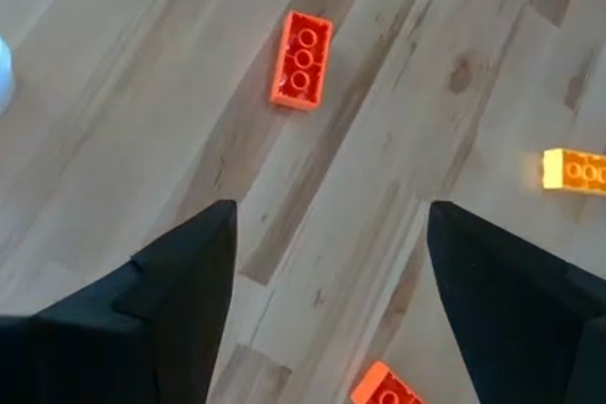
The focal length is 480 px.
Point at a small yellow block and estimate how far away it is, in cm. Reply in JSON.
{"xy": [578, 172], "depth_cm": 39.3}
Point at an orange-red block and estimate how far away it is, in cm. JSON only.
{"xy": [299, 68], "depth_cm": 34.2}
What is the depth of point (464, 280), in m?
0.089
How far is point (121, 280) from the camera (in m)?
0.068
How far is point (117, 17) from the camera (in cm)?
33.1
